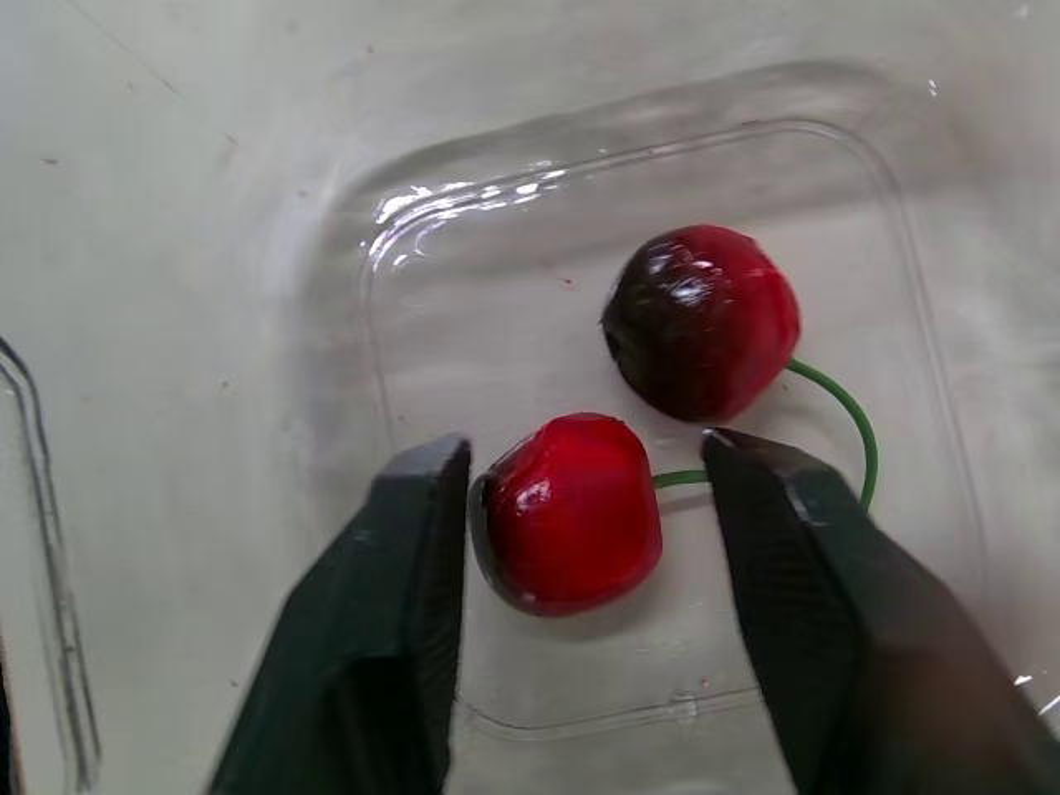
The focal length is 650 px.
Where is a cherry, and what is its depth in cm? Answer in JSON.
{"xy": [701, 315], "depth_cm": 10.5}
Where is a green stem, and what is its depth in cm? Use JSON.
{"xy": [686, 476], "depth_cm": 11.9}
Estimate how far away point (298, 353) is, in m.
0.128
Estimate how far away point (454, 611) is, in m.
0.076
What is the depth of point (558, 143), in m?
0.124
